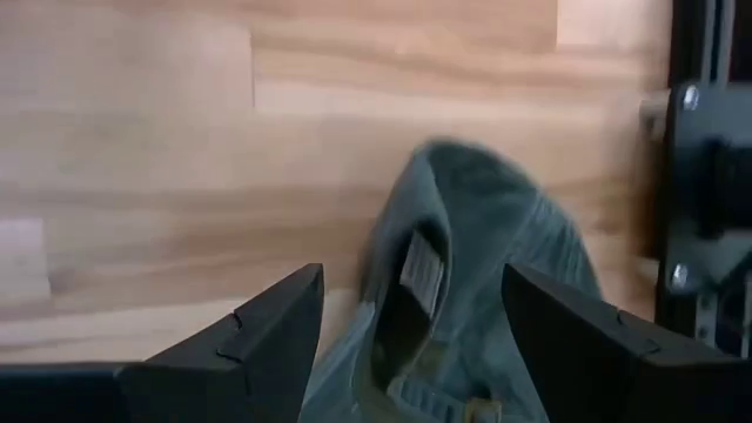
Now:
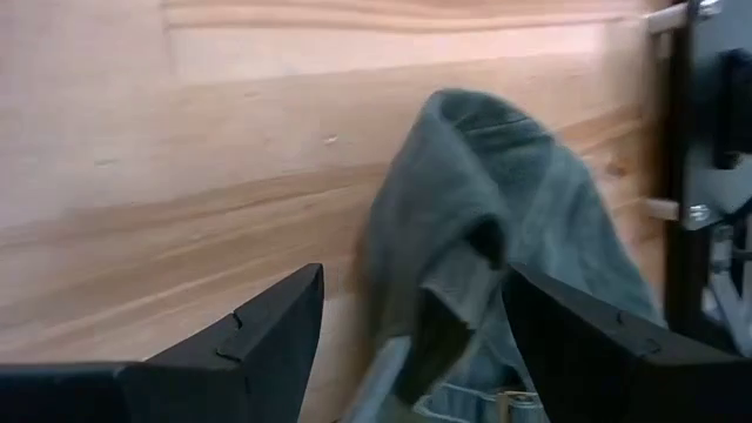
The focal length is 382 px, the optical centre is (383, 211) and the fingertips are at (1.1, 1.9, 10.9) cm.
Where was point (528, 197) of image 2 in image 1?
[508, 235]
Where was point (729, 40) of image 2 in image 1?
[713, 124]
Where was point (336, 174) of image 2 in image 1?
[351, 190]
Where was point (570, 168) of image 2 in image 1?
[550, 214]
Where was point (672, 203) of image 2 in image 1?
[656, 263]
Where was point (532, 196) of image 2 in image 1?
[513, 234]
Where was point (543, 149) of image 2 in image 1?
[525, 196]
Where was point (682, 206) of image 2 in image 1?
[664, 268]
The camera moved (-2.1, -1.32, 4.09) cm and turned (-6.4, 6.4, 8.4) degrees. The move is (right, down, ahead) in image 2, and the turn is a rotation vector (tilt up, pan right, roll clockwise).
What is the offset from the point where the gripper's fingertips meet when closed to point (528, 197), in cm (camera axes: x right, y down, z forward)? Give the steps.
Same point in image 1: (508, 235)
Lens distortion: small
Without the rotation = (508, 235) rotated by (6.4, -6.4, -8.4) degrees = (462, 177)
Parallax in x = 462 − 528 = -66 px
Pixels from centre = 462 − 383 = 79 px
Depth = (focal length × move right − pixels from centre × move ahead) ÷ parallax = (382 × (-2.1) − 79 × 4.09) ÷ (-66) = (-802.2 − 323.11) ÷ (-66) = -1125.31 ÷ (-66) = 17.1 cm
Right of the camera = (x − centre x) × depth ÷ focal length = (528 − 383) × 17.1 ÷ 382 = 6.5 cm
Down from the camera = (y − centre y) × depth ÷ focal length = (197 − 211) × 17.1 ÷ 382 = -0.6 cm
Offset = (right, down, depth) − fingertips = (6.5, -0.6, 17.1) − (1.1, 1.9, 10.9) = (5.4, -2.5, 6.2) cm
Between the fingers? no
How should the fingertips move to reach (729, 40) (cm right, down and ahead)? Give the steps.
Same point in image 1: (713, 124)
Lens distortion: small
Without the rotation = (713, 124) rotated by (6.4, -6.4, -8.4) degrees = (637, 44)
Parallax in x = 637 − 729 = -92 px
Pixels from centre = 637 − 383 = 254 px
Depth = (focal length × move right − pixels from centre × move ahead) ÷ parallax = (382 × (-2.1) − 254 × 4.09) ÷ (-92) = (-802.2 − 1038.86) ÷ (-92) = -1841.06 ÷ (-92) = 20.0 cm
Right of the camera ≈ 18.3 cm
Down from the camera ≈ -9.1 cm
Offset = (right, down, depth) − fingertips = (18.3, -9.1, 20.0) − (1.1, 1.9, 10.9) = (17.2, -11.0, 9.1) cm
Between the fingers? no
